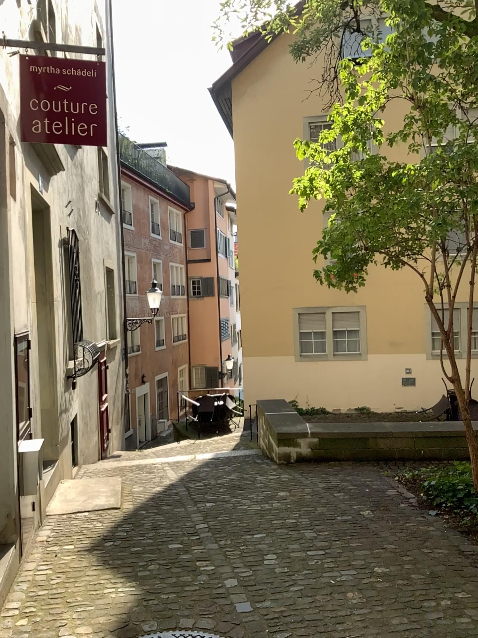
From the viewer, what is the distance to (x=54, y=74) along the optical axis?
289cm

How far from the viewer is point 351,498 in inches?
193

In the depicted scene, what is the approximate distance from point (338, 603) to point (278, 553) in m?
0.79

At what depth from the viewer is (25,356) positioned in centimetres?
360

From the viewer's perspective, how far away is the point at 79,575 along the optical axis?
3.31 meters

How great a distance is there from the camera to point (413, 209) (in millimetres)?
3904

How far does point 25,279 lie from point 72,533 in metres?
1.99

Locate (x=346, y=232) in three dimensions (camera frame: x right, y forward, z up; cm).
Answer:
(96, 483, 77)

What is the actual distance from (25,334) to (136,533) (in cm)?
174

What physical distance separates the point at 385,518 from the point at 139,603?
2.24m

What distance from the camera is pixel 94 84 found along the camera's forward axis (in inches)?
116

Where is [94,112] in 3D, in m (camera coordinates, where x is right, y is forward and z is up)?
(-0.80, 2.92, 1.12)

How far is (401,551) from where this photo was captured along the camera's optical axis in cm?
365

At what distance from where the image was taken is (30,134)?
2859 millimetres

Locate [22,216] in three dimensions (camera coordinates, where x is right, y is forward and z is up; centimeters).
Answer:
(-146, 357, 67)

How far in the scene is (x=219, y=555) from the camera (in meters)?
3.62

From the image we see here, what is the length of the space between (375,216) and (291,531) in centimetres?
257
